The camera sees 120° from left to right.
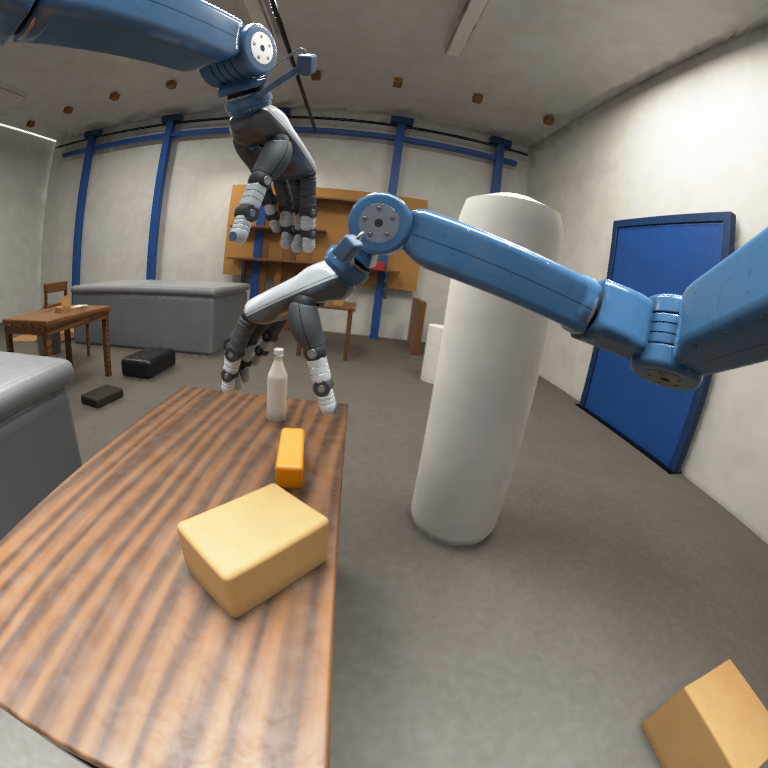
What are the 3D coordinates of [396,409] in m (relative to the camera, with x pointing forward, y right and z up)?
(3.497, 0.120, -0.244)

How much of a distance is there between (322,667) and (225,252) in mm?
7282

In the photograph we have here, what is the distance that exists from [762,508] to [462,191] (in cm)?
697.9

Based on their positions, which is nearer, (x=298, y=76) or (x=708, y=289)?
(x=708, y=289)

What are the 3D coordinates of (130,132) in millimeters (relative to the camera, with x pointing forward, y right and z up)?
(5443, -5709, 5664)

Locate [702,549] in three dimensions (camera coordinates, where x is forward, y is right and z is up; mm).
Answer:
(1582, 2097, -1090)

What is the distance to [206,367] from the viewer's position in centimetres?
397.9

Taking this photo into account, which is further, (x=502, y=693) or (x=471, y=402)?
(x=471, y=402)

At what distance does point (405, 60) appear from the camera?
383.1cm

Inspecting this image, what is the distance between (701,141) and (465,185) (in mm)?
4848

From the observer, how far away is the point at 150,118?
5411mm

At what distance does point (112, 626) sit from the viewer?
1.074 feet

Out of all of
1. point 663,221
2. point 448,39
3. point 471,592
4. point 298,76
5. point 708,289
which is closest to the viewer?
point 708,289

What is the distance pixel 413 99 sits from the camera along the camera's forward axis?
201.13 inches

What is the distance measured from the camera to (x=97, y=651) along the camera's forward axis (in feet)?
0.92

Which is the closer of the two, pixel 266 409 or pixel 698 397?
pixel 266 409

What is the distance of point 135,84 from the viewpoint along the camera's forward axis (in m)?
3.83

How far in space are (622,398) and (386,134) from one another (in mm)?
6011

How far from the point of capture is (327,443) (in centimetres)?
98.7

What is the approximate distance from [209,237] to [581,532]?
7.63 metres

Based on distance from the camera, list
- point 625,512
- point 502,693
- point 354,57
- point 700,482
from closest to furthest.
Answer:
point 502,693 → point 625,512 → point 700,482 → point 354,57

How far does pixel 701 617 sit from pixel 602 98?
6139 mm

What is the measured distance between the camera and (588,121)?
13.482 feet
